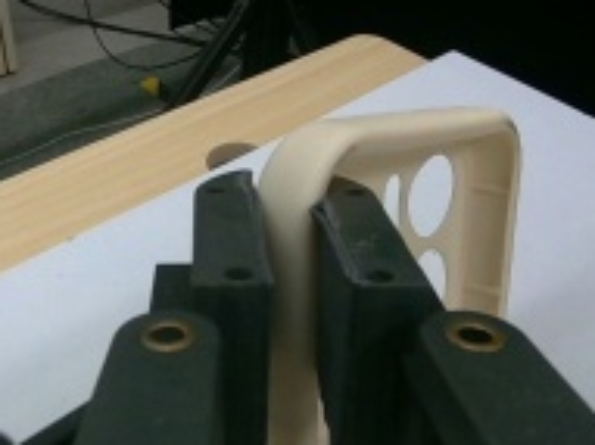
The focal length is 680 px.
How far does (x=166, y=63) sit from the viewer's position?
1772 millimetres

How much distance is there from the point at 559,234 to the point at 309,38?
1118mm

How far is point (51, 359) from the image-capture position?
0.34m

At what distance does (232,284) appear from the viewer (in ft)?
0.26

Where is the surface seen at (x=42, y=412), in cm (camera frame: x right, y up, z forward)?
(-12.1, -9.0, 31.4)

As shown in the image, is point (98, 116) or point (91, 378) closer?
point (91, 378)

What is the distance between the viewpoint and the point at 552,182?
0.49 metres

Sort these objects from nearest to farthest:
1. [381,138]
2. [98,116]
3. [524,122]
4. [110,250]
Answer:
[381,138] < [110,250] < [524,122] < [98,116]

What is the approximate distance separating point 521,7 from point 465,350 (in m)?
1.14

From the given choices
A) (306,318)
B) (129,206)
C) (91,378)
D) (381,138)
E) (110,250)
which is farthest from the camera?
(129,206)

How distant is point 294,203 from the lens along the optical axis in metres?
0.10

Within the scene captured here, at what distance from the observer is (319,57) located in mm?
628

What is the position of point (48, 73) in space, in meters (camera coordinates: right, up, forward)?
(-0.651, 0.390, 1.688)

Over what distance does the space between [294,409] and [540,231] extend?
15.10 inches

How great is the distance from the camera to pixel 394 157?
0.13m

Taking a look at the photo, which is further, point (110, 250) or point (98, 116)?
point (98, 116)

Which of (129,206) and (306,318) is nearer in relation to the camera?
(306,318)

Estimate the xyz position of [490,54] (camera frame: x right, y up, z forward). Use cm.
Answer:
(32.7, 29.0, 118.5)

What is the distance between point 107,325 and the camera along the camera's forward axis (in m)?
0.36

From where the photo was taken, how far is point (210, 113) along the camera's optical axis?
542 mm

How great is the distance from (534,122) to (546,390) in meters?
0.51
